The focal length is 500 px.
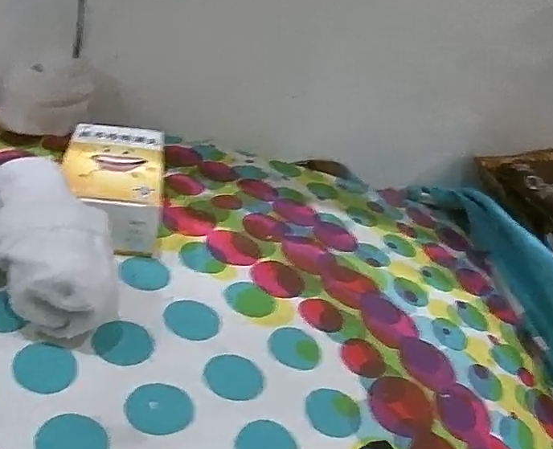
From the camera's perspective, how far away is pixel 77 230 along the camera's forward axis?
0.548 ft

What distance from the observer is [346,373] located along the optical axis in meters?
0.207

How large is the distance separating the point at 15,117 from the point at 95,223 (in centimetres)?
17.1

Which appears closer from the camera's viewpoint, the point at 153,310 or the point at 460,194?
the point at 153,310

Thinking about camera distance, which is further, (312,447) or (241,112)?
(241,112)

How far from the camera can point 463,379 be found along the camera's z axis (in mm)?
230

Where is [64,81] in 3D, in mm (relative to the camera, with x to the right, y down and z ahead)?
(-131, -97, 291)

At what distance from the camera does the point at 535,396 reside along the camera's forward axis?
0.238 m

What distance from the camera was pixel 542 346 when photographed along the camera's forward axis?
0.272 metres

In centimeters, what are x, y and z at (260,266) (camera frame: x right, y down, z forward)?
(-0.8, 2.1, 25.2)

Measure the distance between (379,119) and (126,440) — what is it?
30.2cm

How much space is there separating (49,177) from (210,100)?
199 mm

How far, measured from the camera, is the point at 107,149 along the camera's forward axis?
9.82 inches

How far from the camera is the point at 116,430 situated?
148mm

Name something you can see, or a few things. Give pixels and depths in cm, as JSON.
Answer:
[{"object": "yellow box", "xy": [119, 182], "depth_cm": 22.5}, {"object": "polka-dot cloth", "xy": [116, 416], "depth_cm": 15.3}]

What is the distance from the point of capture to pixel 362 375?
0.684ft

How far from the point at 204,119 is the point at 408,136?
0.159 meters
